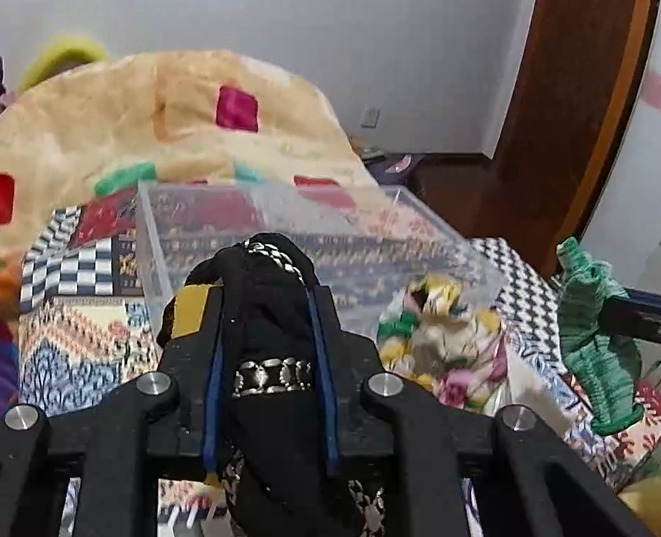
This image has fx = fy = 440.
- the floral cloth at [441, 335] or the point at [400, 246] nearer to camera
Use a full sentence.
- Looking at the floral cloth at [441, 335] and the point at [400, 246], what sits nearer the lens is the floral cloth at [441, 335].
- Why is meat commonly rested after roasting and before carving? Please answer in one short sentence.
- Resting helps the meat retain its juices when it is carved.
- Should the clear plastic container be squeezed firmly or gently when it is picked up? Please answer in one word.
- Gently
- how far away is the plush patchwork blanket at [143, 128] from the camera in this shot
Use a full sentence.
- From the look of it, the plush patchwork blanket at [143, 128] is 66.6 cm from the camera.
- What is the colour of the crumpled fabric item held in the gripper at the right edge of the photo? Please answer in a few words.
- Green
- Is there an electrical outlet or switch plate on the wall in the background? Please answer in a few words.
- Yes, there is.
